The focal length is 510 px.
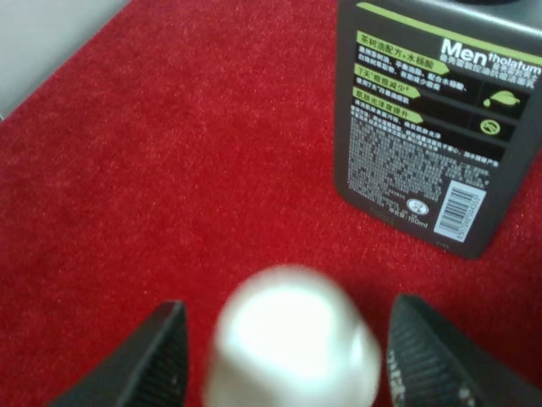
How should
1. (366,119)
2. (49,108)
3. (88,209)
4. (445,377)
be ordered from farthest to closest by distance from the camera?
(49,108) > (88,209) > (366,119) > (445,377)

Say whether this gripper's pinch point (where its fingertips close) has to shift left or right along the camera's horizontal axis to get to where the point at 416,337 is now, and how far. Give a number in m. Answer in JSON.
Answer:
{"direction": "right", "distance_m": 0.023}

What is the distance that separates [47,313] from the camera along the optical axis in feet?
0.641

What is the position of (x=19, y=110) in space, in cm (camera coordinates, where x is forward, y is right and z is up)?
(25.8, -12.7, 4.8)

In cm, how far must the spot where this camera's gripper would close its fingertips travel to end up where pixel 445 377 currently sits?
4.5

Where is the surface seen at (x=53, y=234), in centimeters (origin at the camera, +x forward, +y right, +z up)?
(21.5, -9.2, -1.2)

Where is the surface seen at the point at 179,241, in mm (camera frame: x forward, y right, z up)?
(209, -39, -14)

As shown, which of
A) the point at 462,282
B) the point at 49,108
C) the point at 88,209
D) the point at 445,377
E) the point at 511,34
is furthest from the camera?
the point at 49,108

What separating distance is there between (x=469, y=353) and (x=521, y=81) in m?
0.073

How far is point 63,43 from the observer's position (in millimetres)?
292

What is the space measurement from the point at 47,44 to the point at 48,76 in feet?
0.057

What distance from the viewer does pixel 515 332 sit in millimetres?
180

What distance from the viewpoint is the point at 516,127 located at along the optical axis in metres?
0.138

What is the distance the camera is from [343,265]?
0.650ft

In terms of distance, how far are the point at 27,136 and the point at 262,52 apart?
123 millimetres

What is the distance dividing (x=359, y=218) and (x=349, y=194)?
0.011m

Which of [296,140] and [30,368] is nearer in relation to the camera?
[30,368]

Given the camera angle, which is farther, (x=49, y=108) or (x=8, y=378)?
(x=49, y=108)

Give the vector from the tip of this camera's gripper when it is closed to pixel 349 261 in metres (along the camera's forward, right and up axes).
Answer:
(0.075, 0.025, 0.009)

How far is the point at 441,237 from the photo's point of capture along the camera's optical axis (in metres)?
0.192

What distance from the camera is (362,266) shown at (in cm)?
19.8

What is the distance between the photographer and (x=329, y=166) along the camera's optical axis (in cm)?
22.5

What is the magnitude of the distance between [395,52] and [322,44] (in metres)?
0.136

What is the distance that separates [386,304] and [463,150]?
0.213 ft

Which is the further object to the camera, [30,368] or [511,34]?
[30,368]

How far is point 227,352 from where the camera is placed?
100 mm

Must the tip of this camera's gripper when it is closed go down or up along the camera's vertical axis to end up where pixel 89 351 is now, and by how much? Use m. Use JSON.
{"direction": "down", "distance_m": 0.022}
